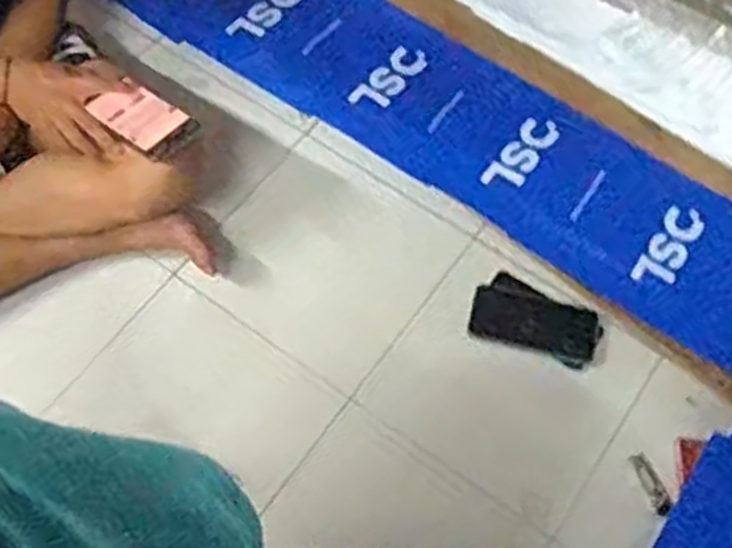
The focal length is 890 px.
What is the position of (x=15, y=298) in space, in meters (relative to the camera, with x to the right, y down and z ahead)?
(-0.475, 0.033, 1.190)

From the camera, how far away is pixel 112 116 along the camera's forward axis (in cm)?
109.9

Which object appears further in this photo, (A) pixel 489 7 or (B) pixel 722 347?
(A) pixel 489 7

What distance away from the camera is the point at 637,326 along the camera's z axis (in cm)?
123.4

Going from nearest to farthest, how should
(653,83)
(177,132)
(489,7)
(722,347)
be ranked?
(177,132) → (722,347) → (653,83) → (489,7)

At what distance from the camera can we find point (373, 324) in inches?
47.85

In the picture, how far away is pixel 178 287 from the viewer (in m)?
1.216

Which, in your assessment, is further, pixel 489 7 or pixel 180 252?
pixel 489 7

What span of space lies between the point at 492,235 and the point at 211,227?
40.6 cm

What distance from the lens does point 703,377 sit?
1182 mm

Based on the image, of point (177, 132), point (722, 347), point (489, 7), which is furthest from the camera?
point (489, 7)

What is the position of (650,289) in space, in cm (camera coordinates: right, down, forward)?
(39.6, 2.1, 124.4)

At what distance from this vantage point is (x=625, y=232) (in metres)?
1.271

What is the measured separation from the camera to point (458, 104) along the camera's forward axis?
1.359 m

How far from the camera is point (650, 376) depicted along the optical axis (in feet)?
3.890

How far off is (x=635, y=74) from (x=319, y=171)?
0.499 meters

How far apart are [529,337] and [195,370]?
1.487 ft

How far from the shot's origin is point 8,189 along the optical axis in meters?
1.157

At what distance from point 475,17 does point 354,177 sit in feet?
1.381

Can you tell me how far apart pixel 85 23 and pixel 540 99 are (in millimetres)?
732

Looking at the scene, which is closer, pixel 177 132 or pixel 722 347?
pixel 177 132

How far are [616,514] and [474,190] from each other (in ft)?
1.656

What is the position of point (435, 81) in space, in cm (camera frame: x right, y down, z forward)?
(10.8, -30.0, 137.8)
